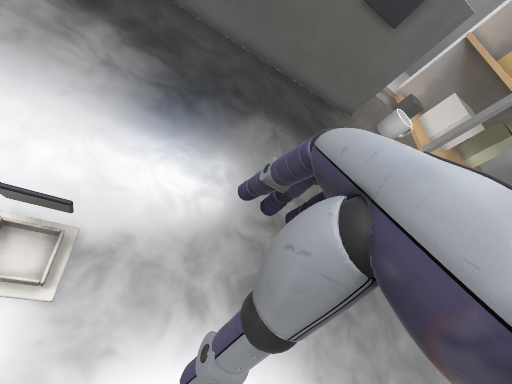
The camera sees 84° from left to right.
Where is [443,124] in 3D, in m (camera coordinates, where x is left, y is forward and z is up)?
(-1.063, 1.600, 0.383)

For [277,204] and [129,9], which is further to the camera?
[129,9]

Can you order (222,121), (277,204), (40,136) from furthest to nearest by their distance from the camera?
(222,121)
(40,136)
(277,204)

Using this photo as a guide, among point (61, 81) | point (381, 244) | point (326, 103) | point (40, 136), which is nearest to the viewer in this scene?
point (381, 244)

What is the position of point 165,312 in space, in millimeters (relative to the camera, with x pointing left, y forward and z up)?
(95, 297, -127)

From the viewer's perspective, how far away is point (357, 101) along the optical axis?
0.809m

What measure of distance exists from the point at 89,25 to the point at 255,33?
0.353 metres

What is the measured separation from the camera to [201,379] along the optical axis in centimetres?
12.4

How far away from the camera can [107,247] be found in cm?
29.5

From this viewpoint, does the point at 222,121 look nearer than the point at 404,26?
Yes

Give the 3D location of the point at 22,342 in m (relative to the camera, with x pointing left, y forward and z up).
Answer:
(0.187, 0.226, -0.120)

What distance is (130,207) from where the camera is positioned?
1.081 feet

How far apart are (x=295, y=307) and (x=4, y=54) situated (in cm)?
43.9

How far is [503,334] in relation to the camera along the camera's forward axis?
0.045 metres

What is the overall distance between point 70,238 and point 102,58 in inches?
11.04

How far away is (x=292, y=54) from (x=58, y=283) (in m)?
0.663

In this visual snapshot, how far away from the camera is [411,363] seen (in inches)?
18.86

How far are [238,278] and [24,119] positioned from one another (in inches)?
12.02

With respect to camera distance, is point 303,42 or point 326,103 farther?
point 326,103

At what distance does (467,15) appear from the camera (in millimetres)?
623

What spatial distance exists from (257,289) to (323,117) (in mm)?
710

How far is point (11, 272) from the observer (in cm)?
23.9

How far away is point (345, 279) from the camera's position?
7.9cm
